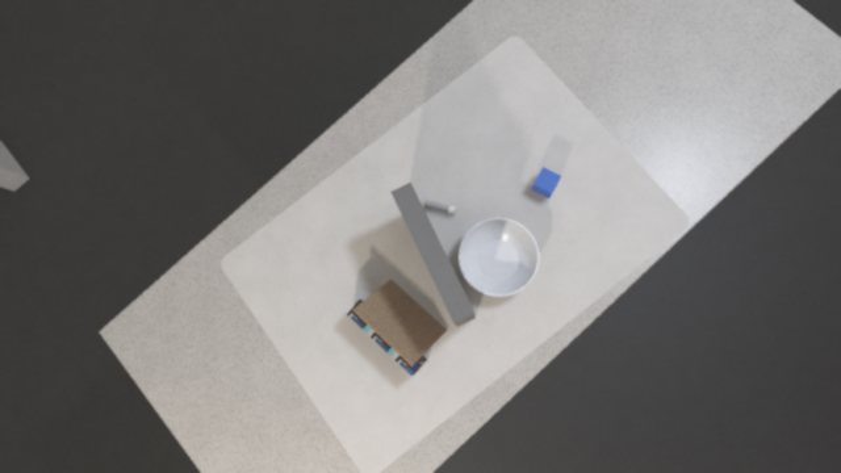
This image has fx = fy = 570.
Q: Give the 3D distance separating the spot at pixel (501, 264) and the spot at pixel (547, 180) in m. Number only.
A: 0.151
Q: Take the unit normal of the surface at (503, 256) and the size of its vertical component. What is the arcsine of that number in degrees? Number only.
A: 90
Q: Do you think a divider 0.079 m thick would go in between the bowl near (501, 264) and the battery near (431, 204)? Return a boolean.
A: false
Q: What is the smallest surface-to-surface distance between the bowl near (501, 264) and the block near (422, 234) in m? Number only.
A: 0.012
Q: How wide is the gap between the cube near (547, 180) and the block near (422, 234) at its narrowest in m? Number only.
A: 0.174
